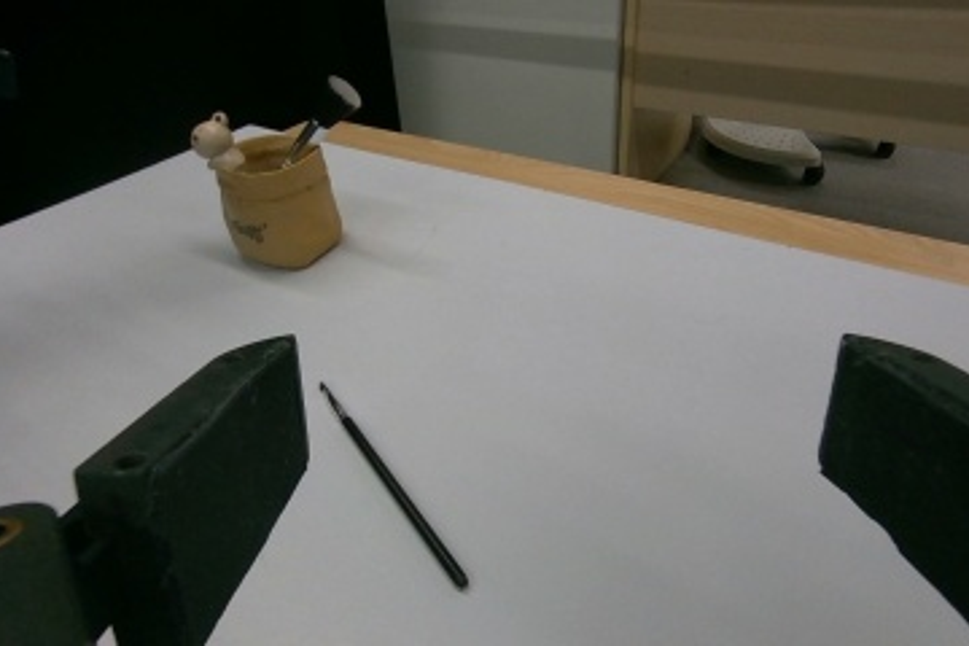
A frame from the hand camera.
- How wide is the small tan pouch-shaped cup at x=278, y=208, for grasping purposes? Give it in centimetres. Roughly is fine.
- approximately 8 centimetres
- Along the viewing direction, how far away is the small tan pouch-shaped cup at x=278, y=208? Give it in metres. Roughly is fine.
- approximately 0.40 metres
